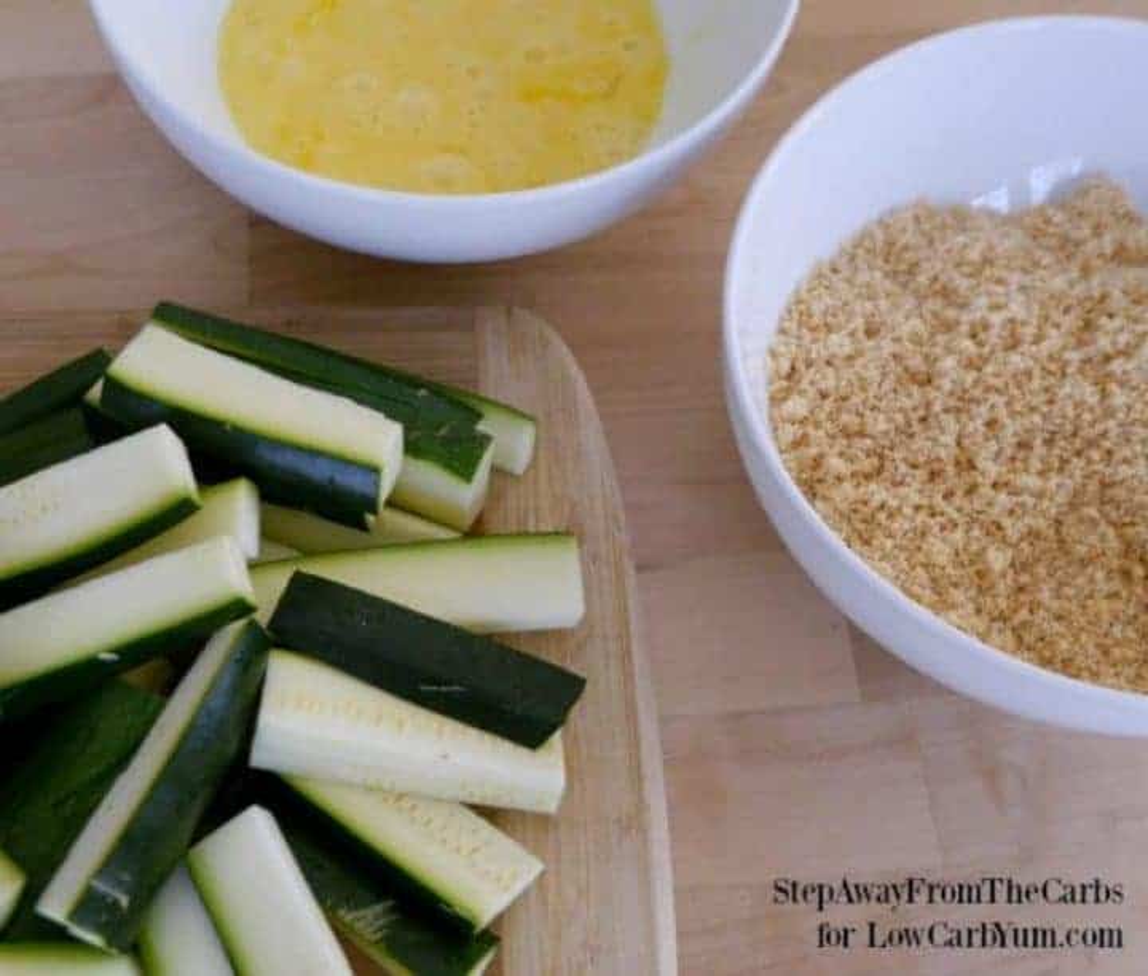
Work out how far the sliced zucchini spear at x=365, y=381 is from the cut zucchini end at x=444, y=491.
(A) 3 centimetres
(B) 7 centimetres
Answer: A
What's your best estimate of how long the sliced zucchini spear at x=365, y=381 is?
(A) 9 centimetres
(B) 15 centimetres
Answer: A
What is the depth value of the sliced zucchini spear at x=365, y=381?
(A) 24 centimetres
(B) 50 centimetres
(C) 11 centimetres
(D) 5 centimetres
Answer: B
